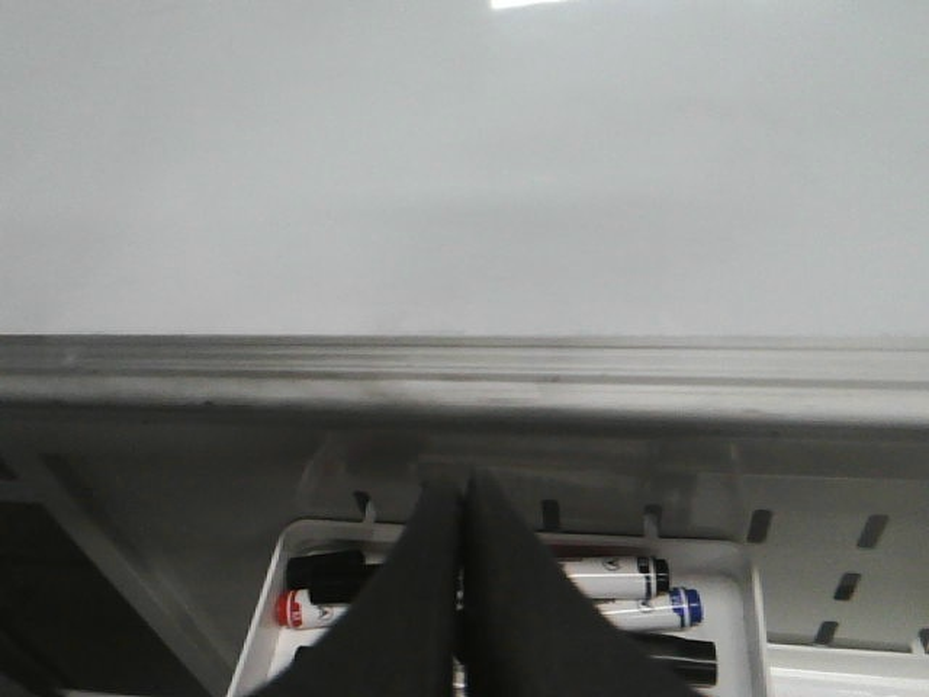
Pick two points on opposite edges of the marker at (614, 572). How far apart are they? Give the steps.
Physical span ≈ 1.7 cm
Opposite edges: (614, 556), (614, 598)
Span in pixels = 598 - 556 = 42 px
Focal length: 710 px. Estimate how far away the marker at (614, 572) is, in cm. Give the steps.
Depth = focal length * physical span / span in pixels = 710 * 1.7 / 42 = 28.7 cm
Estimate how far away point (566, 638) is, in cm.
7.0
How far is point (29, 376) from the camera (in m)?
0.204
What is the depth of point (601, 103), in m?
0.185
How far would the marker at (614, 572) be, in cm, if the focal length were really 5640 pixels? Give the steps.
Depth = focal length * physical span / span in pixels = 5640 * 1.7 / 42 = 228.3 cm
